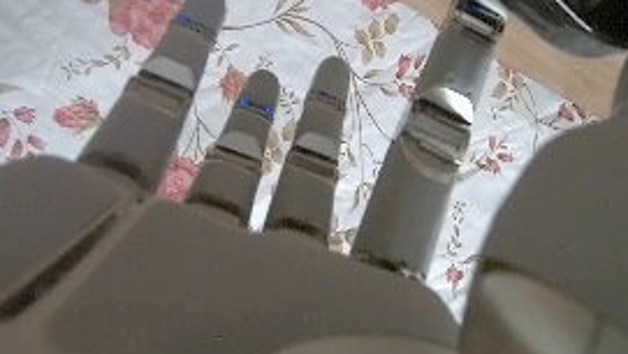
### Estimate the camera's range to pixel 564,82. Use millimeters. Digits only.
648

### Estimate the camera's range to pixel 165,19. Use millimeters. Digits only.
563

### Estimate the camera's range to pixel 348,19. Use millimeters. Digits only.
614

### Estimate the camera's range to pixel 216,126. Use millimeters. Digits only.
594

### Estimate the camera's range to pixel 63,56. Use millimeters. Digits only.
544

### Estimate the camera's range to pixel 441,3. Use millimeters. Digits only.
572

